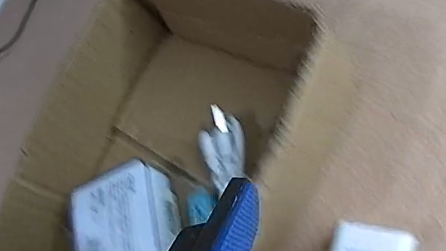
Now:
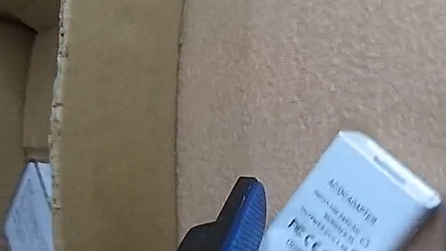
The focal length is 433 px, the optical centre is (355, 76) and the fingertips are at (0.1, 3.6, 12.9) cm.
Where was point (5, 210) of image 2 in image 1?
[81, 180]
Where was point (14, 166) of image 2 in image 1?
[99, 140]
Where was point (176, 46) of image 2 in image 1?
[331, 144]
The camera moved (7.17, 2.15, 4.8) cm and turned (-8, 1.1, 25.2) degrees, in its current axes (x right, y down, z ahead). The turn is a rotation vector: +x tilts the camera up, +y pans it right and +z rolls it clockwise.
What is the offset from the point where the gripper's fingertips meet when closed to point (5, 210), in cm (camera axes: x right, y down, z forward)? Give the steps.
In image 1: (81, 180)
Lens distortion: too large to triangulate
Estimated depth ≈ 20.4 cm
Right of the camera ≈ -23.0 cm
Down from the camera ≈ 8.9 cm
From the fingertips = (right, down, depth) − fingertips = (-23.0, 8.9, 20.4) − (0.1, 3.6, 12.9) = (-23.1, 5.3, 7.5) cm
Between the fingers? no
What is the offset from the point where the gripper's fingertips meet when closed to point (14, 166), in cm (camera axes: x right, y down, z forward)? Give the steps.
In image 1: (99, 140)
Lens distortion: too large to triangulate
Estimated depth ≈ 21.6 cm
Right of the camera ≈ -22.6 cm
Down from the camera ≈ 6.0 cm
From the fingertips = (right, down, depth) − fingertips = (-22.6, 6.0, 21.6) − (0.1, 3.6, 12.9) = (-22.7, 2.4, 8.7) cm
Between the fingers? no
